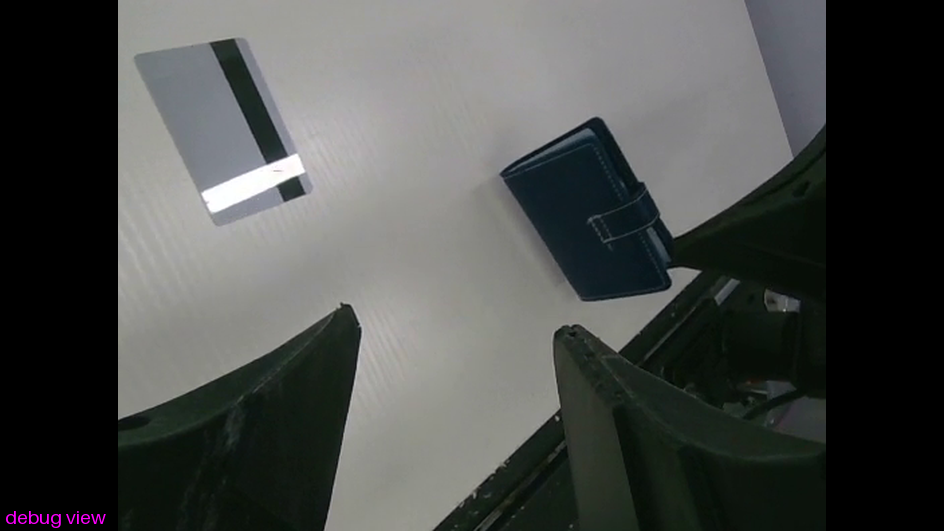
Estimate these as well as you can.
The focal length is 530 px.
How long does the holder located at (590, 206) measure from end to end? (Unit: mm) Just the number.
110
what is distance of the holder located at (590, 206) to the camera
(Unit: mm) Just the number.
307
